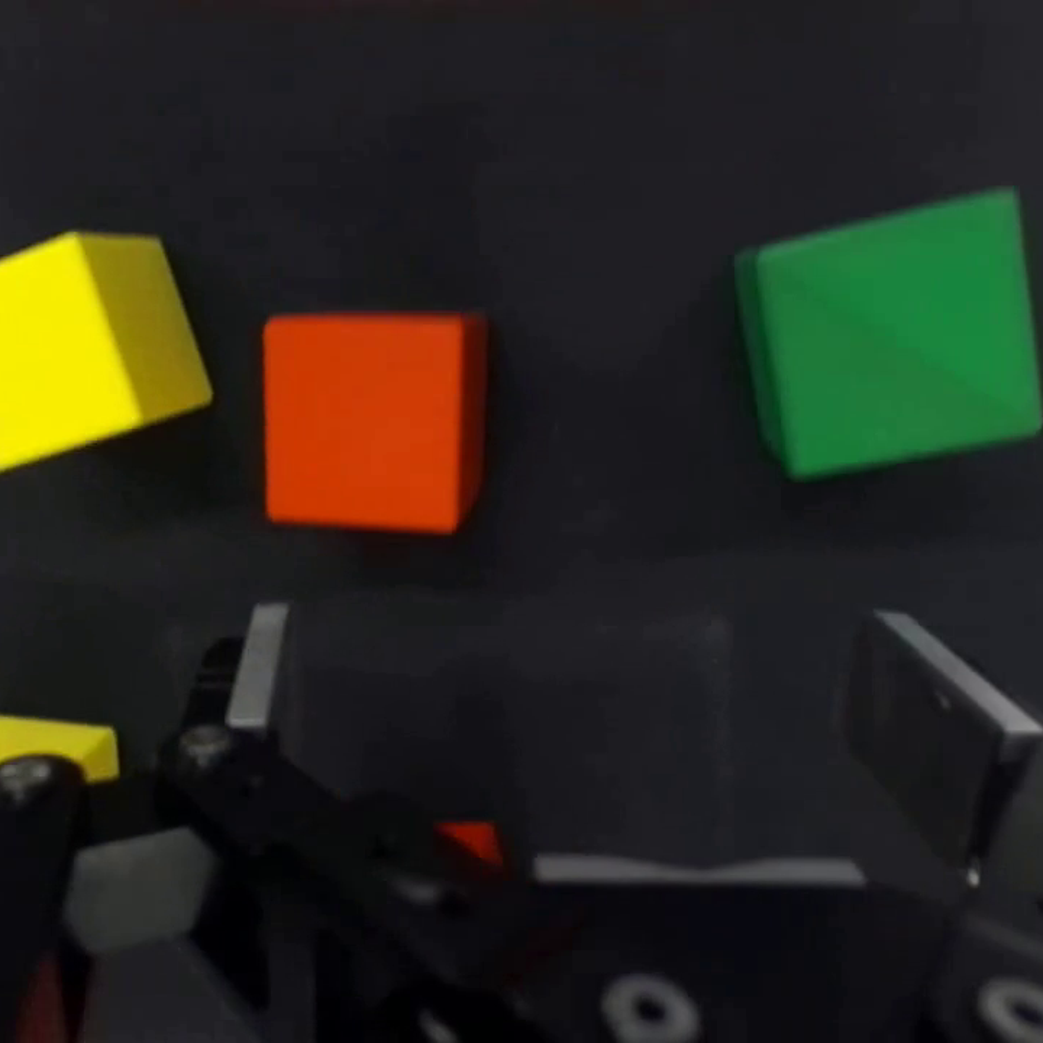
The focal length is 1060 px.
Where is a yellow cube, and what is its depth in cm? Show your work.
Position in the image: (38, 355)
Edge pixels: (32, 246), (100, 440)
Size in the image = √((100 - 32)² + (440 - 246)²) = 206 px
Physical size ≈ 5.1 cm
Depth = focal length · physical size / size in the image = 1060 · 5.1 / 206 = 26.2 cm
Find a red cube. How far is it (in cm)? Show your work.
Position in the image: (364, 419)
Edge pixels: (375, 313), (375, 530)
Size in the image = 530 - 313 = 217 px
Physical size ≈ 5.2 cm
Depth = focal length · physical size / size in the image = 1060 · 5.2 / 217 = 25.4 cm
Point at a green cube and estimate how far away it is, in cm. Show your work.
Position in the image: (895, 339)
Edge pixels: (871, 219), (919, 460)
Size in the image = √((919 - 871)² + (460 - 219)²) = 246 px
Physical size ≈ 5.2 cm
Depth = focal length · physical size / size in the image = 1060 · 5.2 / 246 = 22.4 cm
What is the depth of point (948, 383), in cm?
22.1
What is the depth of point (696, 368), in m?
0.285
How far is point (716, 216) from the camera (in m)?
0.275
